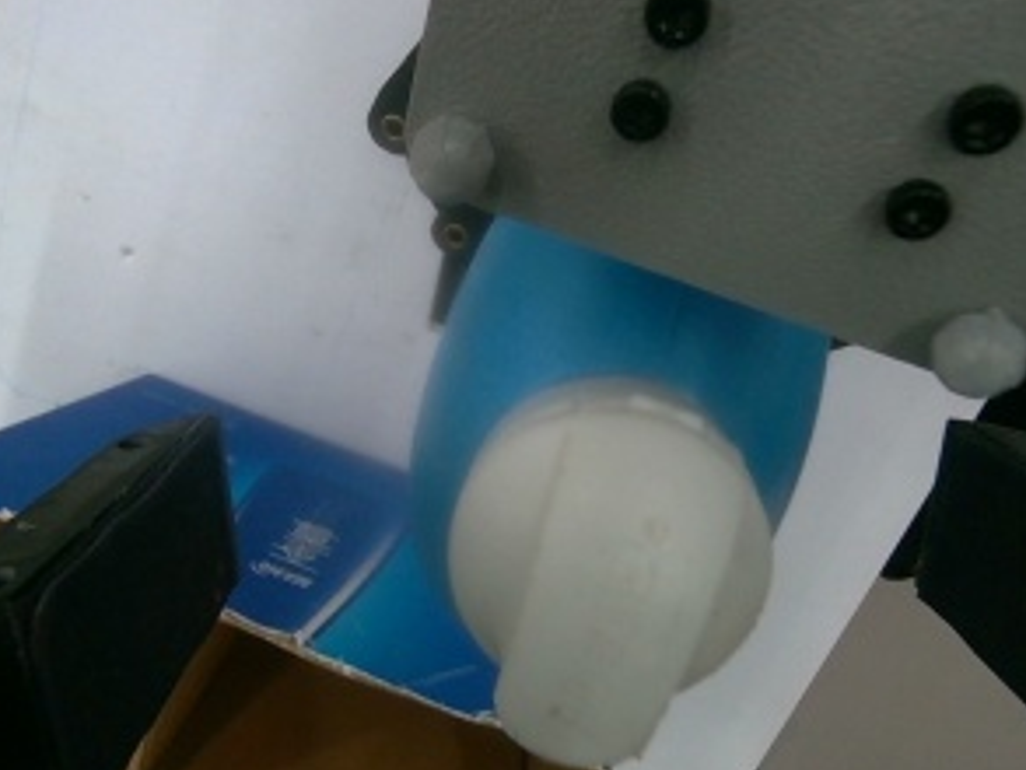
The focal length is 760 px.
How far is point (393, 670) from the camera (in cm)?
24.1
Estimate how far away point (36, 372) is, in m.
0.395
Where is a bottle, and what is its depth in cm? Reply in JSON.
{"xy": [618, 411], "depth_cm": 8.0}
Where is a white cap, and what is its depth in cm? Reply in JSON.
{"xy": [607, 523], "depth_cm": 6.2}
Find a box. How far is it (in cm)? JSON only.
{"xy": [330, 705], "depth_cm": 35.2}
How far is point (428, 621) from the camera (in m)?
0.272
